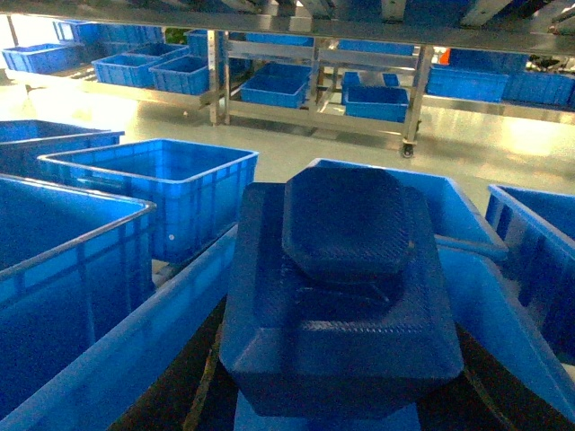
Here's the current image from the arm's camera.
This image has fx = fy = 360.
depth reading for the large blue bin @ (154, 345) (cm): 28.8
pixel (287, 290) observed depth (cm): 6.8
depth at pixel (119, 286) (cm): 46.4
